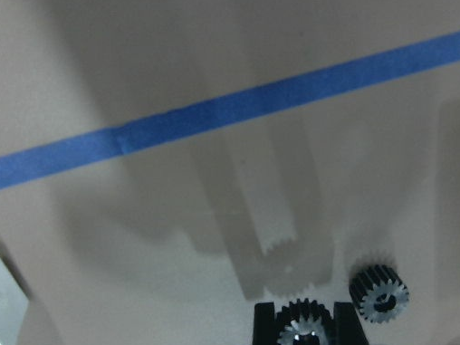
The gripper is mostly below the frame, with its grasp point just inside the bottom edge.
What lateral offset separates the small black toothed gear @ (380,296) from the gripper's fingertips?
For the small black toothed gear @ (380,296): 3.2 cm to the right.
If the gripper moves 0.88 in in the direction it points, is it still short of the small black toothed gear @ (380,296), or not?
No
